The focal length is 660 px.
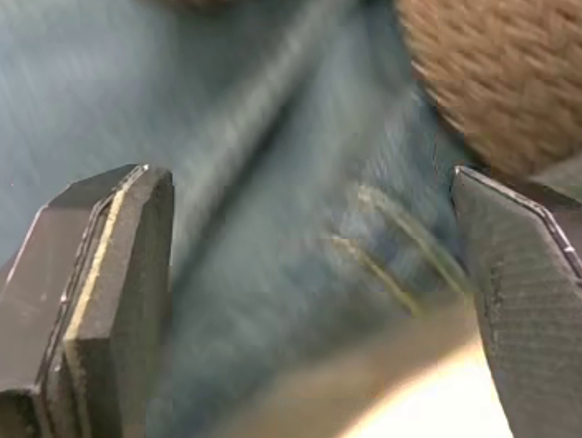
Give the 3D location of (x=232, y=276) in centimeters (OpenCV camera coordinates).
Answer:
(-1.0, 0.9, 11.0)

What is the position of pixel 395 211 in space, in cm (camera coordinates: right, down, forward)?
(1.7, -0.1, 10.7)

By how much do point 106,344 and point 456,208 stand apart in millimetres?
66

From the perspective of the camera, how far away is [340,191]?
112 mm

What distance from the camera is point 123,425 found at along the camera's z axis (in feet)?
0.22

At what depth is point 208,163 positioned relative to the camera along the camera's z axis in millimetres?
117

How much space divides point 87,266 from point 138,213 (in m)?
0.01

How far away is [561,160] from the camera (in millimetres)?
104

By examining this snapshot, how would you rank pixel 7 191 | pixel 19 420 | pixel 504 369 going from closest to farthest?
pixel 19 420
pixel 504 369
pixel 7 191

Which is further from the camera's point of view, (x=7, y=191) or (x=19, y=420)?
(x=7, y=191)

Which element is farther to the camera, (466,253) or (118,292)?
(466,253)

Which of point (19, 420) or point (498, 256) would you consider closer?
point (19, 420)

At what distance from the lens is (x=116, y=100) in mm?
130

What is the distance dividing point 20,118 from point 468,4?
0.09 meters

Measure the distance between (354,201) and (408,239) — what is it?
0.01 metres

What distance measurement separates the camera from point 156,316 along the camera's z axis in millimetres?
89

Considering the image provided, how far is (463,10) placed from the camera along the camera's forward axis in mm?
110

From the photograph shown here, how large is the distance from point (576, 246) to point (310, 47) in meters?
0.07

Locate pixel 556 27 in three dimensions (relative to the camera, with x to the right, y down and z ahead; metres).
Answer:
(0.043, -0.031, 0.103)

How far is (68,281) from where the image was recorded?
0.07 m

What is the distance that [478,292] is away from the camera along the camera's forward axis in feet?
0.34

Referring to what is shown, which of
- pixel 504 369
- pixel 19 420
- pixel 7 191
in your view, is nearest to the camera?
pixel 19 420

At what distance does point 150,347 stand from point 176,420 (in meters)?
0.03
